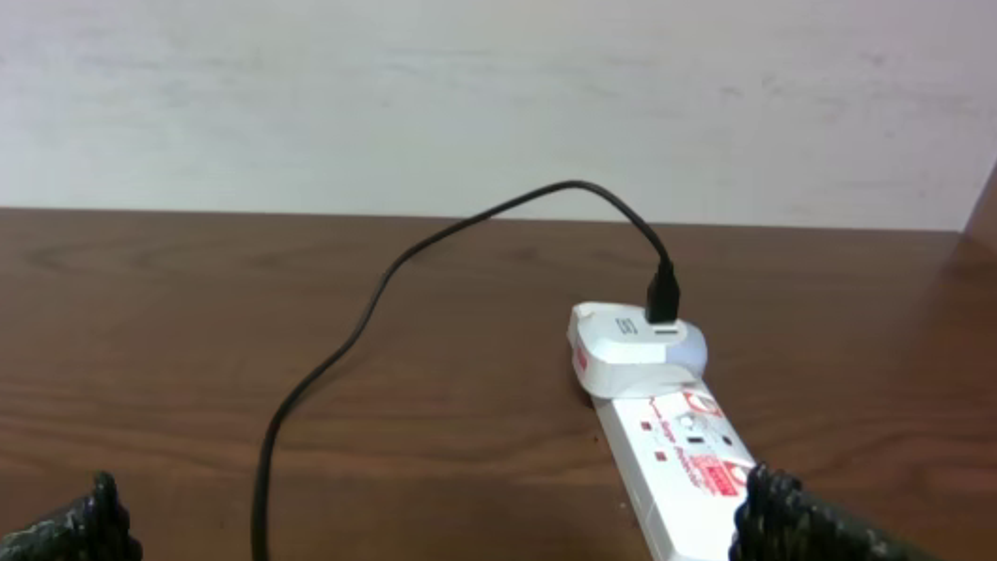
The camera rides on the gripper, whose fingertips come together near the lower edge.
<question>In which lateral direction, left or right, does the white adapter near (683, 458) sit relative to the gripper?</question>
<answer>right</answer>
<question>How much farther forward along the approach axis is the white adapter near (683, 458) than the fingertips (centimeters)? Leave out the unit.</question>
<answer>17.6</answer>
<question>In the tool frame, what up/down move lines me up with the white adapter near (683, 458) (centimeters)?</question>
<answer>11.6 down</answer>
